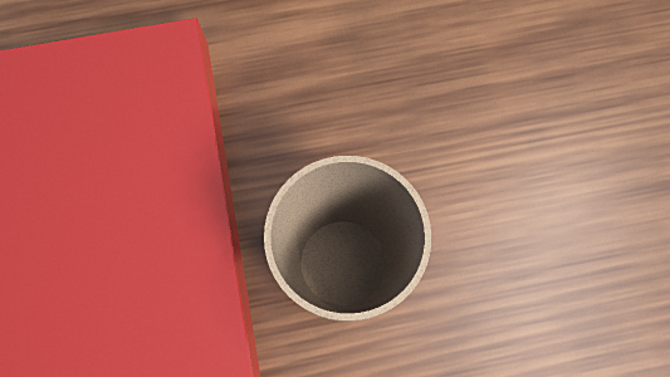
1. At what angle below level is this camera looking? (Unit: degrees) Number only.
75
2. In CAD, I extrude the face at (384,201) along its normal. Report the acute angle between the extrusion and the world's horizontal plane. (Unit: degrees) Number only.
4
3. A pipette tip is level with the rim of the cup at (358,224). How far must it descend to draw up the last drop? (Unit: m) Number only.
0.10
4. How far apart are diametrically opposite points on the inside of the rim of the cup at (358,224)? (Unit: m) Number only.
0.07
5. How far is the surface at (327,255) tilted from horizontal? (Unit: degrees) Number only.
0
